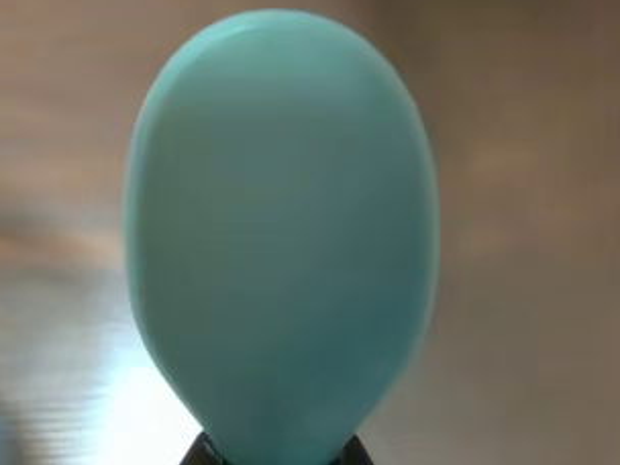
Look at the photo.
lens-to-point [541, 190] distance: 22.9 centimeters
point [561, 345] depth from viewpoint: 23.9 centimeters
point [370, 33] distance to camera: 21.7 centimeters
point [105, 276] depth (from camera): 22.9 centimeters
